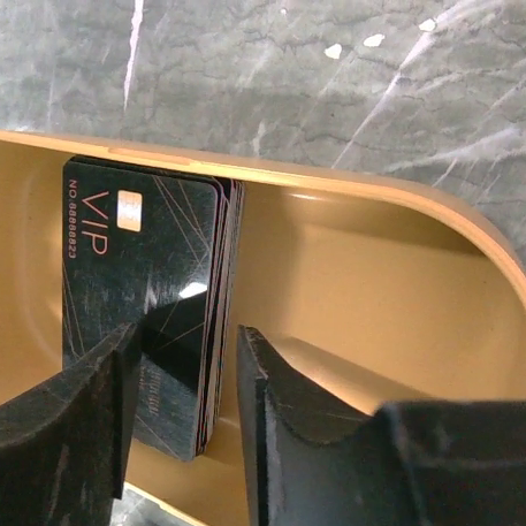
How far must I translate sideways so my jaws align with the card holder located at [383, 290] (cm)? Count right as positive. +5.6
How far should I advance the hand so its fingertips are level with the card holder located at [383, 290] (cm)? 0.6
